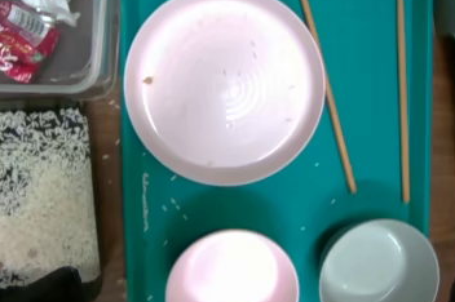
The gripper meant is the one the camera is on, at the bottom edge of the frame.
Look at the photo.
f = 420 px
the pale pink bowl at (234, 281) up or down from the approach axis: Down.
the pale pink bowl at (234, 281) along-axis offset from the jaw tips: 9.5 in.
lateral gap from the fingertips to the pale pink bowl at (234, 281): Left 1.3 in.
